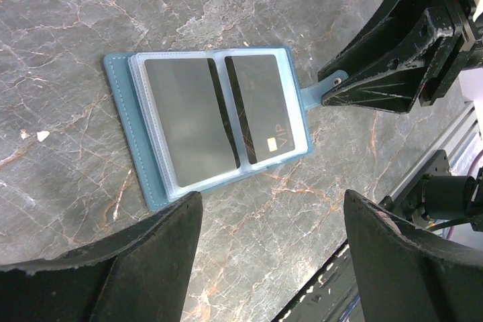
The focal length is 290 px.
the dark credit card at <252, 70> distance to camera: 0.237 meters
